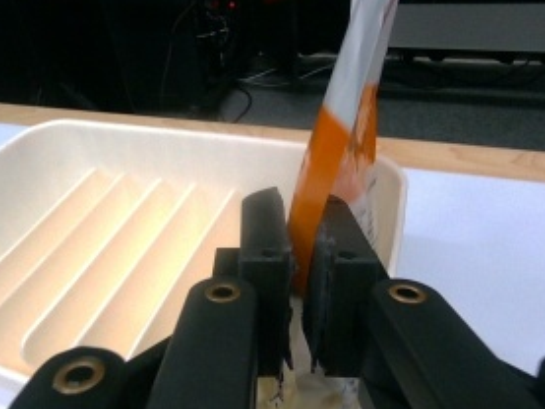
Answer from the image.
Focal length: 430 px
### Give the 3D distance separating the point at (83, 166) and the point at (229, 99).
About 165.7 centimetres

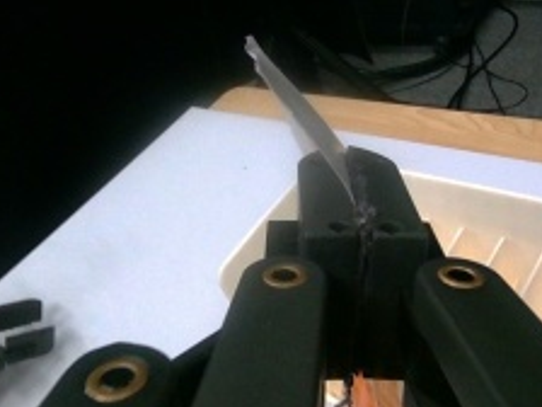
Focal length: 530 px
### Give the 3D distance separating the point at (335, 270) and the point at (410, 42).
About 180.0 centimetres

